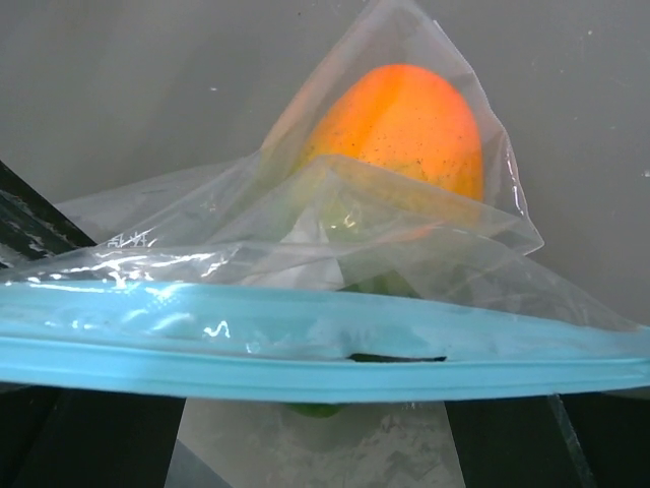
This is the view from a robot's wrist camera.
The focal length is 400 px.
Query: Give me the depth of the spot at pixel <87, 137>. In cm, please. Reply in plain English.
Result: 21.6 cm.
Query: Kindly provide the distance between the spot at pixel <87, 137> and the spot at pixel <93, 394>. In cm, please. Reply in plain English.
Result: Roughly 18.6 cm.
Query: What's the z-distance of the spot at pixel <483, 35> from the camera in cm? Reply in plain English.
Result: It's 17.9 cm away.
Query: Estimate how far from the lens the spot at pixel <529, 19> is. In cm, please. Reply in plain English.
Result: Around 17.5 cm.
